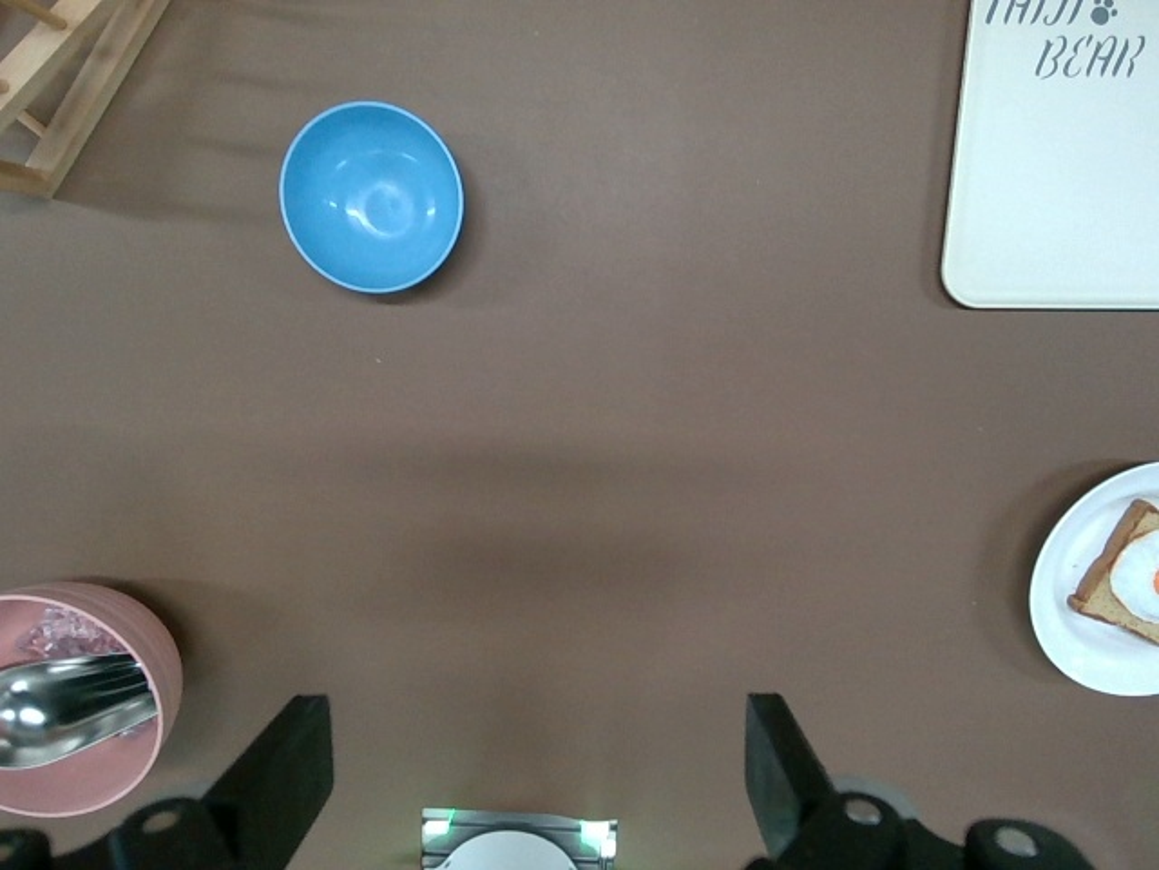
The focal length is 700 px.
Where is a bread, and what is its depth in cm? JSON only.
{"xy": [1092, 599], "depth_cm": 60.9}
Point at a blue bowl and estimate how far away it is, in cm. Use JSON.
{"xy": [372, 185], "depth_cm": 54.5}
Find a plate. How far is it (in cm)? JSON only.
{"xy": [1096, 653], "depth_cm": 64.0}
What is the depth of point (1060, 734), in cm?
67.8
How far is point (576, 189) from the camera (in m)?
0.563
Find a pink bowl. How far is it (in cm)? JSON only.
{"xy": [95, 778], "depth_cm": 59.3}
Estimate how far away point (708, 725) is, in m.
0.669
